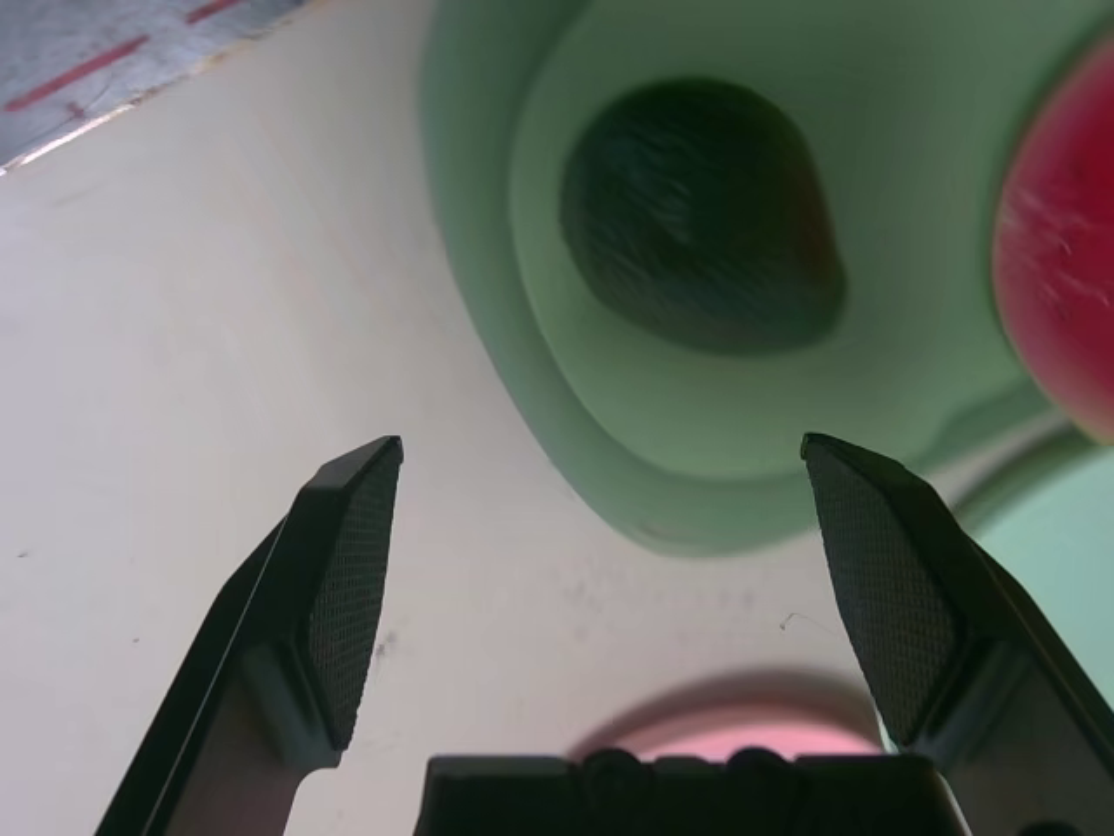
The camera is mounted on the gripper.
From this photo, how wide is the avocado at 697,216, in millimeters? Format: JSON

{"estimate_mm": 75}

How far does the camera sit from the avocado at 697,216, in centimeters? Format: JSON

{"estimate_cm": 19.7}

